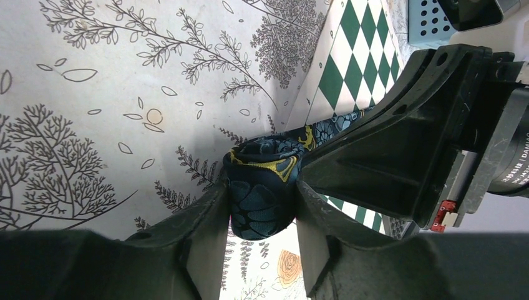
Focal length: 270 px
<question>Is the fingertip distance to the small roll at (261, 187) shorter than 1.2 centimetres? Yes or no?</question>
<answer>no</answer>
